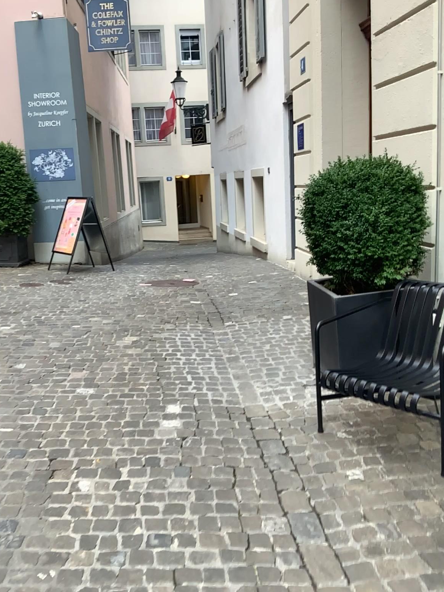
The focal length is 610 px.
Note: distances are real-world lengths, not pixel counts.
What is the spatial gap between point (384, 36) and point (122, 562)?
388cm

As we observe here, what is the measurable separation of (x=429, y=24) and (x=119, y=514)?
3.35m

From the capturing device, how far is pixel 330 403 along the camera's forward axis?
12.0 feet

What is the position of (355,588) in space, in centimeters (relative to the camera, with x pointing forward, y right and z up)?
(213, 46, -101)

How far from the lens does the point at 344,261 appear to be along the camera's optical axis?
3.66 m

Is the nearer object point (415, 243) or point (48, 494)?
point (48, 494)

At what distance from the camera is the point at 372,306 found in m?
3.67

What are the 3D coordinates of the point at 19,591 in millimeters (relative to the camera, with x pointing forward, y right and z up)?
(2054, -689, -1006)

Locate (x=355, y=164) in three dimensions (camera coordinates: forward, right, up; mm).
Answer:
(3657, 802, 791)

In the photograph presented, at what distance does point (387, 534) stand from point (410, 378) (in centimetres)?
111

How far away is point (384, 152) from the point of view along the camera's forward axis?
4.50 metres

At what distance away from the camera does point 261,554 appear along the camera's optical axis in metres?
2.31

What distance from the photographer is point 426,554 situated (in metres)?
2.28

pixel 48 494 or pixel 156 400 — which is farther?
pixel 156 400

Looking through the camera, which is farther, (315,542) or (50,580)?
(315,542)

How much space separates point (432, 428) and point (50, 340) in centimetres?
296

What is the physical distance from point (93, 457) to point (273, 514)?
3.16 feet

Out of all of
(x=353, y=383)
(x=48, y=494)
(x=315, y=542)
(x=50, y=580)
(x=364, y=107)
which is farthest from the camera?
(x=364, y=107)

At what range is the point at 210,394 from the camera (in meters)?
3.83

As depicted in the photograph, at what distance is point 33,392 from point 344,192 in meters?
2.26

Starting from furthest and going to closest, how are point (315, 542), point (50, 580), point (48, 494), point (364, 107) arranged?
point (364, 107), point (48, 494), point (315, 542), point (50, 580)

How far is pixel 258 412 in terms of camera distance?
3.59 metres

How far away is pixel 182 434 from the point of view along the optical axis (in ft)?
10.8
